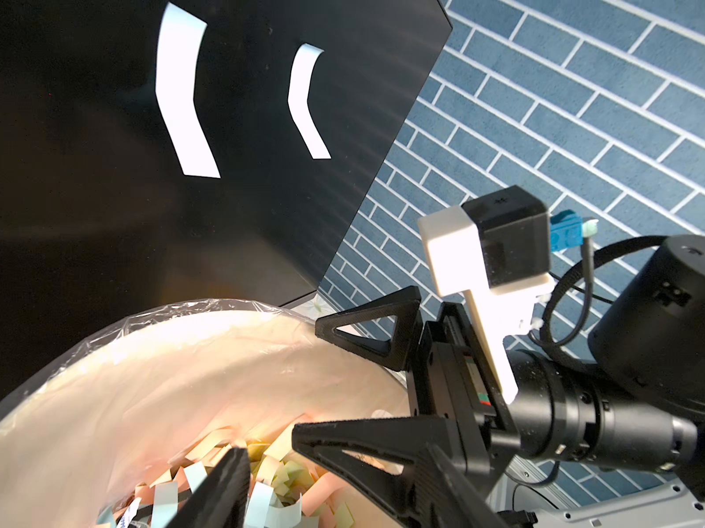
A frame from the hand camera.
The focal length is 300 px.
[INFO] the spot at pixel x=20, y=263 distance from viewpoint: 14 cm
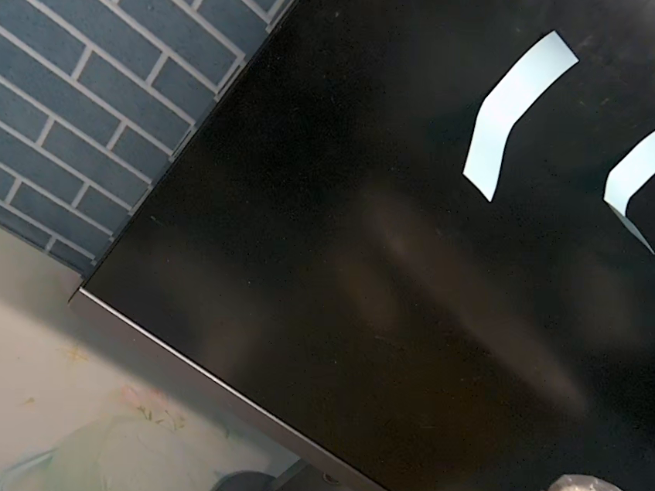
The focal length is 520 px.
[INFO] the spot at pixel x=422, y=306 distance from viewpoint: 30 cm
